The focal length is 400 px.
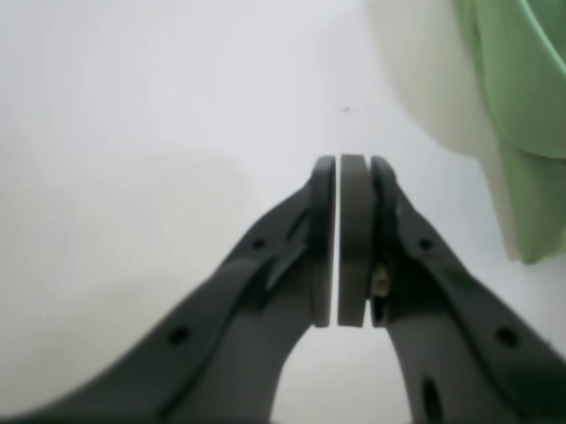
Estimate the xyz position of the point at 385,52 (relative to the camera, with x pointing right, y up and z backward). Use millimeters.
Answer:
(50, 78, -185)

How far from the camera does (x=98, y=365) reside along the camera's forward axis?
189 mm

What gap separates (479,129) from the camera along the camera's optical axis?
0.178m

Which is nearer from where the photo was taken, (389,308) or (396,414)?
(389,308)

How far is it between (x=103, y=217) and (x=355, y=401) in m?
0.139

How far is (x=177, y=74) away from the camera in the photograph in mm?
194

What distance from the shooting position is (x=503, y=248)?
0.173 meters

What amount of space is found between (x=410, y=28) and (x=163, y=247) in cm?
15.6

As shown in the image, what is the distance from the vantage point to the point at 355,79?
0.186 meters

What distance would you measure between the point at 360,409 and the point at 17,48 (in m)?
0.228

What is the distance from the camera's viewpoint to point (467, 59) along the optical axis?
7.15 inches

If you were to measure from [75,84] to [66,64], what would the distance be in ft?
0.034

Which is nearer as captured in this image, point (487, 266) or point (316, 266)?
point (316, 266)

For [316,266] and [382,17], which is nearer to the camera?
[316,266]

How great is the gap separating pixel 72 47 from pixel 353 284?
181 millimetres

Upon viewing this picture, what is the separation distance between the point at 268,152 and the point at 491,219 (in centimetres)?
11.0

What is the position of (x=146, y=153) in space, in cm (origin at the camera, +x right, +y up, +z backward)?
(-6.1, 2.7, -19.3)

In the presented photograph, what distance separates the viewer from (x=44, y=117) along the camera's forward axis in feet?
0.653

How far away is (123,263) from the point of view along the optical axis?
19.1 centimetres

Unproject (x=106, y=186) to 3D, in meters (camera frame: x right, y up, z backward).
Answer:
(-0.078, 0.012, -0.194)

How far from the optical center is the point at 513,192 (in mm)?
172
